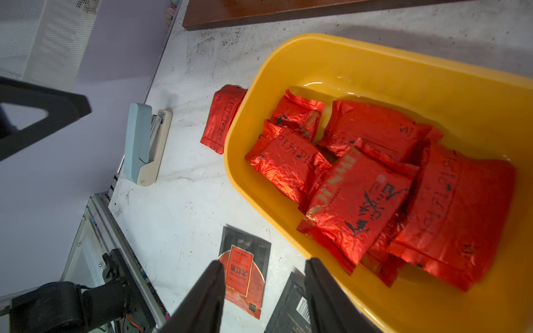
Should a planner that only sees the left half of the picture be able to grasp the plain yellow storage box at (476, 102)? No.
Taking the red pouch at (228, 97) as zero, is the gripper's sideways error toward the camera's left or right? Right.
